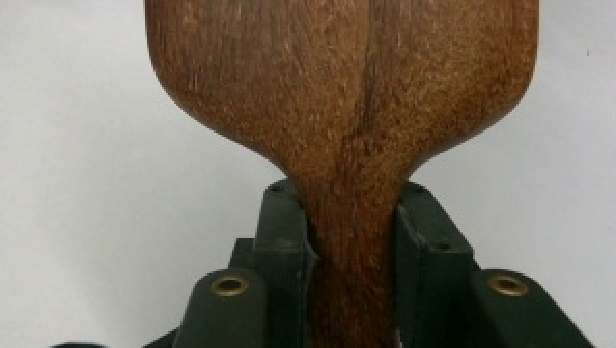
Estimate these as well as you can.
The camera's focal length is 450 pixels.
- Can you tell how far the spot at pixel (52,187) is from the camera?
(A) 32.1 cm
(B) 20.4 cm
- B
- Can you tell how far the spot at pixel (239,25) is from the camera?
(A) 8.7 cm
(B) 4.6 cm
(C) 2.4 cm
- A
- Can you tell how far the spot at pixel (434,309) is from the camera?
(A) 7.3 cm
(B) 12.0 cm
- A
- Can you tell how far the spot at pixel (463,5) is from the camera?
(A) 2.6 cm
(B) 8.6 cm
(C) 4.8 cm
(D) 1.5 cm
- B
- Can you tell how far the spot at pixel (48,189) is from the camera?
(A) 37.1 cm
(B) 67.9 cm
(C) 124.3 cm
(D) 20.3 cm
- D
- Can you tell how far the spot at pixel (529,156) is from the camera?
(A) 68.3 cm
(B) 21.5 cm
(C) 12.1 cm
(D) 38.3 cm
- B
